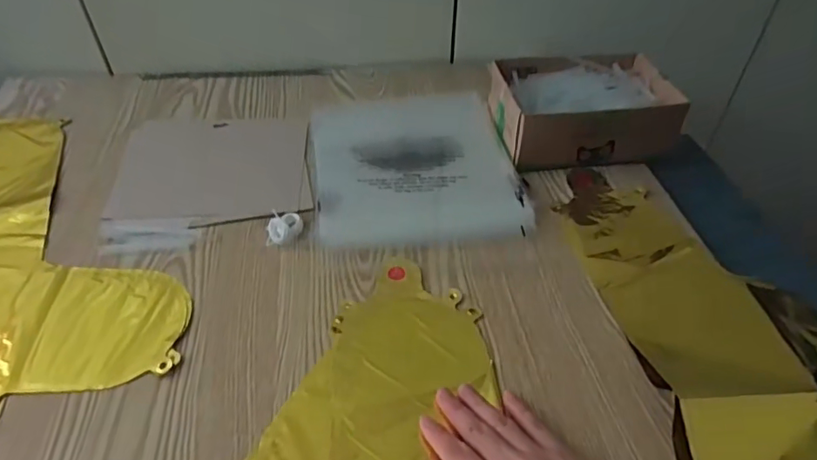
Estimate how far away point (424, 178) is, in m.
0.59
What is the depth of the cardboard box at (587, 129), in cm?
61.9
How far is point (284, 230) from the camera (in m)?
0.51
